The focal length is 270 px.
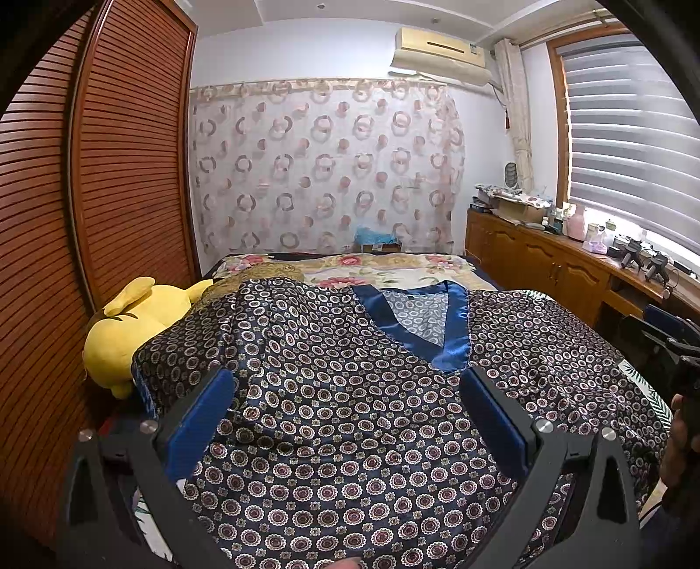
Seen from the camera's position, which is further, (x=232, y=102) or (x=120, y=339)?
(x=232, y=102)

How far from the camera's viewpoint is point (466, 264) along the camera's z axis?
1.518 m

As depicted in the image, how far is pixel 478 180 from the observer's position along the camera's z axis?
210.6 cm

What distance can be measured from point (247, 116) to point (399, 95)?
4.063 ft

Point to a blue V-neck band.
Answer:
[457, 326]

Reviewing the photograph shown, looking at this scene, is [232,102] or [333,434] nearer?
[333,434]

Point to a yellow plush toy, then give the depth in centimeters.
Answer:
(127, 324), 47.5 centimeters

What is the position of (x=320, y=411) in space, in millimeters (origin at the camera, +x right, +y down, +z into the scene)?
(-27, 122, 253)

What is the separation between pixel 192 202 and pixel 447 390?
2329mm

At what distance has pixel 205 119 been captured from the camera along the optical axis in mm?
1638

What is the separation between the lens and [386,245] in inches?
81.67

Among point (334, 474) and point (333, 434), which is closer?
point (334, 474)

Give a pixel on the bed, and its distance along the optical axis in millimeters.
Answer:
[394,272], 1378 millimeters

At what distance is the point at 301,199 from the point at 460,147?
144.4 centimetres

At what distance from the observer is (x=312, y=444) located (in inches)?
8.52

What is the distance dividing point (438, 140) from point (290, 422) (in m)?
2.334

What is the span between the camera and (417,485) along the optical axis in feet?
0.562

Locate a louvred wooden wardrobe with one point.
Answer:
(88,197)

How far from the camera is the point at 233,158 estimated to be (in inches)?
71.75

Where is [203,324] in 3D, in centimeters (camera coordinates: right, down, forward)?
(-18.5, 4.3, 30.9)

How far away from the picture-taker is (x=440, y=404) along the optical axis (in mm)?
256
